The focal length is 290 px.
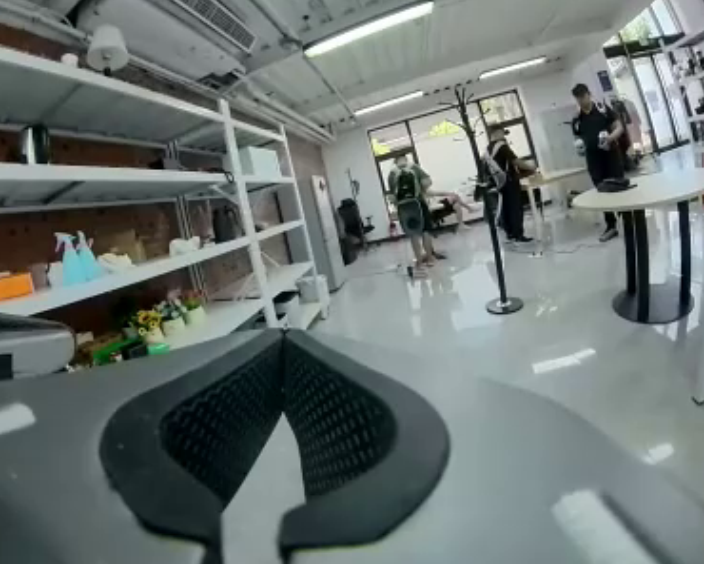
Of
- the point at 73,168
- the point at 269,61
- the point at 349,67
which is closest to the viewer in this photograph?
the point at 73,168

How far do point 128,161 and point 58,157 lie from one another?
49.3cm

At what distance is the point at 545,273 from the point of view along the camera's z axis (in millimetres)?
2638

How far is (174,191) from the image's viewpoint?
147.6 cm

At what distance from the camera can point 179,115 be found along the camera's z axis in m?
1.270

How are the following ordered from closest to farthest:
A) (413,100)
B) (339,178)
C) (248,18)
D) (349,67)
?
(248,18)
(349,67)
(413,100)
(339,178)

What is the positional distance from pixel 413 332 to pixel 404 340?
12.4 centimetres

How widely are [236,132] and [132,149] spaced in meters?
0.800

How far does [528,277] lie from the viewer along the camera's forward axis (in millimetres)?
2676

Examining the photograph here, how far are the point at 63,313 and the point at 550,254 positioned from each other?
4.098 metres

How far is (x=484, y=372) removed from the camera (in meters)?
1.621

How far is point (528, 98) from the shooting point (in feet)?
14.786

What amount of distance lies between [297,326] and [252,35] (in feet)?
7.925

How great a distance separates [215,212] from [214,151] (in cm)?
113.2

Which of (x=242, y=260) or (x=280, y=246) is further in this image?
(x=280, y=246)

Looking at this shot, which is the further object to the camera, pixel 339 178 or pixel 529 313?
pixel 339 178

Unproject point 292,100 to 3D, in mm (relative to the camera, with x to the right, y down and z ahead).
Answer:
(-855, -2802, 3797)

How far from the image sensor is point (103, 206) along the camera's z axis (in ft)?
4.117

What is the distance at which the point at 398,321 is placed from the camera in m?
2.524

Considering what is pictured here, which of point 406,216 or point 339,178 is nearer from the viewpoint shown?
point 406,216

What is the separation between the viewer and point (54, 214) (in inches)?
38.06

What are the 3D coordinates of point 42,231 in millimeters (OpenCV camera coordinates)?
(-1515, -141, 922)

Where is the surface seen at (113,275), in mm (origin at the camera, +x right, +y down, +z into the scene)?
(-837, 25, 823)
